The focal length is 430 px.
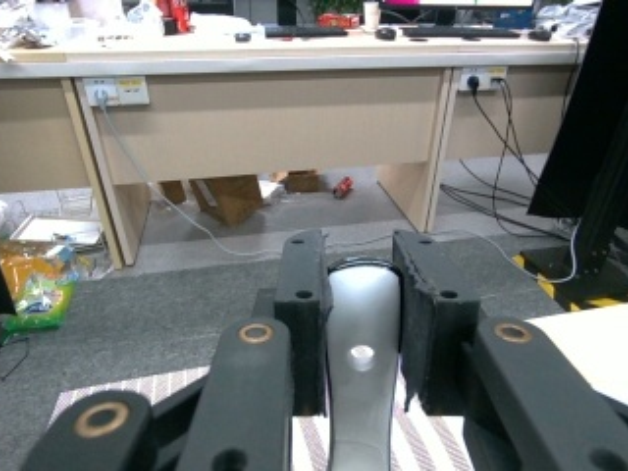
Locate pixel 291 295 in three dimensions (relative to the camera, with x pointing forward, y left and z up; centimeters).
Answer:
(7.4, 0.4, -1.0)

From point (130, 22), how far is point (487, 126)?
1.279 m

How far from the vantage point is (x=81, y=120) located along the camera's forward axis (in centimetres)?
127.4

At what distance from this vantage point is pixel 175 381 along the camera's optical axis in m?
0.362

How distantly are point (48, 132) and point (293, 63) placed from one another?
2.502 feet

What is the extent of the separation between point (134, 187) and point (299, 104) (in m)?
0.762

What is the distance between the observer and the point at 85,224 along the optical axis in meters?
1.691

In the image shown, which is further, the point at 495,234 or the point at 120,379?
the point at 495,234

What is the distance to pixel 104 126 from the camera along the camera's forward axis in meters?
1.310

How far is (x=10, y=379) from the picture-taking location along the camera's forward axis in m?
1.133

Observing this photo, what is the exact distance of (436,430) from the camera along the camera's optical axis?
0.983 feet

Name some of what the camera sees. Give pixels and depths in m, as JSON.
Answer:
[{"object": "handle", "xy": [360, 332], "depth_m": 0.086}]

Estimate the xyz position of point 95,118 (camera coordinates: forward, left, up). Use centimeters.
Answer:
(128.7, 65.7, 35.1)

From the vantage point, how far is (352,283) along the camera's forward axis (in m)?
0.088

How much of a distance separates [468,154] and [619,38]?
585 millimetres

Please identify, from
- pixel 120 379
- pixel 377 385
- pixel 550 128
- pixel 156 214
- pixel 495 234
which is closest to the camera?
pixel 377 385

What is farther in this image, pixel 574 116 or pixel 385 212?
pixel 385 212

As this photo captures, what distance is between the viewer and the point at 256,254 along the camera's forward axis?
1.655 metres
